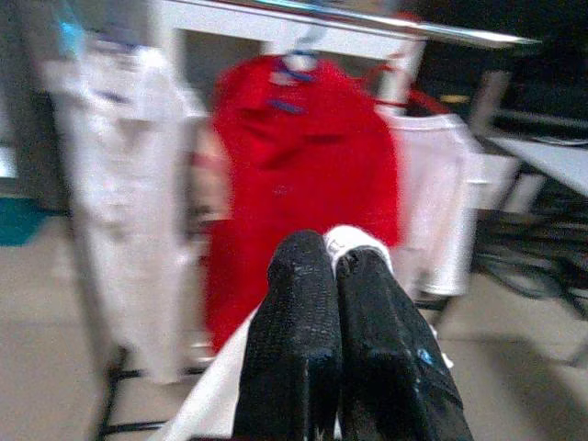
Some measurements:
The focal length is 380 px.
In camera coordinates, the point at 145,118 has a depth of 56 centimeters.
In camera coordinates, the point at 440,212 has a depth of 58 centimeters.
In camera coordinates, the point at 220,213 has a depth of 57 centimeters.
In camera coordinates, the point at 220,201 has a depth of 56 centimeters.
In camera coordinates, the point at 261,360 has a depth of 6 centimeters.
